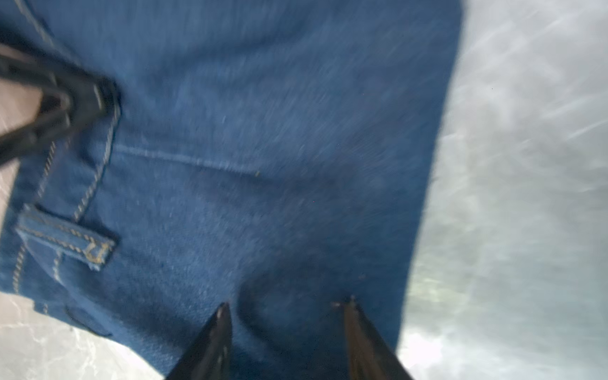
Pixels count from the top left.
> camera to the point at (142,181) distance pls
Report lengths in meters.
0.118 m
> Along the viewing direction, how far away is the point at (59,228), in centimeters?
12.4 cm
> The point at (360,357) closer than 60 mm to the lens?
no
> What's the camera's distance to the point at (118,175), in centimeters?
12.0 cm
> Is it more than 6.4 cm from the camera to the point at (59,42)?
yes
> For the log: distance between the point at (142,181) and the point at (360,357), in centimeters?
12.1 cm
